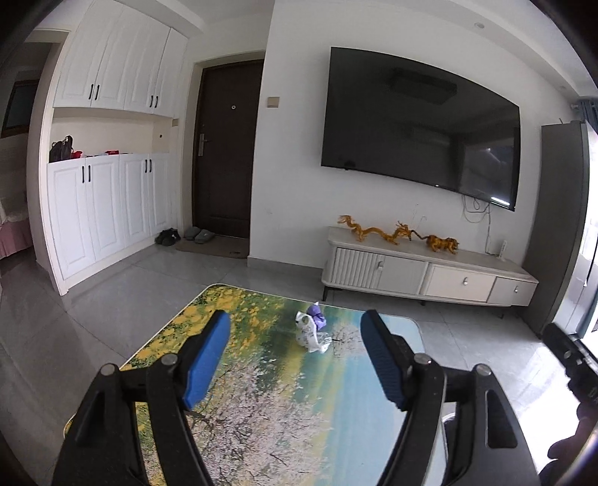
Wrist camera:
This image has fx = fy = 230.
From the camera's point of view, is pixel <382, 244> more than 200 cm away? Nope.
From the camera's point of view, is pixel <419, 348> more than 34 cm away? Yep.
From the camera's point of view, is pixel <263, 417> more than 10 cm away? Yep.
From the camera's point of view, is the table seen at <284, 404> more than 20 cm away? Yep.
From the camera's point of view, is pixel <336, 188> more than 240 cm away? Nope.
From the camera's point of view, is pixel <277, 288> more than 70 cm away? Yep.
